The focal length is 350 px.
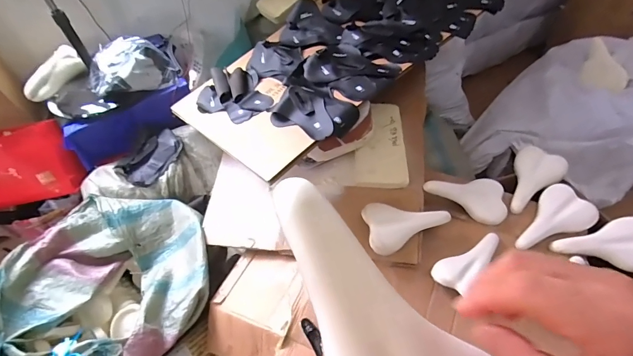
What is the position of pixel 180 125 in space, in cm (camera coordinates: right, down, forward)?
(-55.6, -21.4, 143.5)

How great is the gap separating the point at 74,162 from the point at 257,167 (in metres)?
0.895

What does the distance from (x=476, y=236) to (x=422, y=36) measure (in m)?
0.700

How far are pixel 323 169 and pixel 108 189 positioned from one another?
83.0 cm

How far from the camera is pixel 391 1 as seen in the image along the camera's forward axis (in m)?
1.353

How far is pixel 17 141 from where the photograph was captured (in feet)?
4.324

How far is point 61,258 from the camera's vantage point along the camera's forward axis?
1.168 metres

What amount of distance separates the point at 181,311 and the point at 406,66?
3.365 feet

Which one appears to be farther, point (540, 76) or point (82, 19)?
point (540, 76)

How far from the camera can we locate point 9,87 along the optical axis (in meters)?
1.404

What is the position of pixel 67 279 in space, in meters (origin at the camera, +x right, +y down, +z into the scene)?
(-0.819, 0.335, 1.152)

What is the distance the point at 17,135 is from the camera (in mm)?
1307

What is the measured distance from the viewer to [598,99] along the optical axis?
1.370 meters

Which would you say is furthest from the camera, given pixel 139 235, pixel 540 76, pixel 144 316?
pixel 540 76

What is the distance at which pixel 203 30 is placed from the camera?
177.5cm

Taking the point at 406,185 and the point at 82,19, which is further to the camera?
the point at 82,19

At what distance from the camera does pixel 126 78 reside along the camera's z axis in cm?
134.3

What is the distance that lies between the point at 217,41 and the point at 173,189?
2.938ft

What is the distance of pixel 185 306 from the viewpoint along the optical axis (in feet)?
3.470

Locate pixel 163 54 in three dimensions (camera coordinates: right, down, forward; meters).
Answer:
(-0.639, -0.513, 1.462)

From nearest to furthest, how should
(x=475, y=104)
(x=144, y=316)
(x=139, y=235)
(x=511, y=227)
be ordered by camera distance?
(x=144, y=316), (x=511, y=227), (x=139, y=235), (x=475, y=104)

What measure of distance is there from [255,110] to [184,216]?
47.6 centimetres

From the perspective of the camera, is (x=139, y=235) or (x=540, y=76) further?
(x=540, y=76)
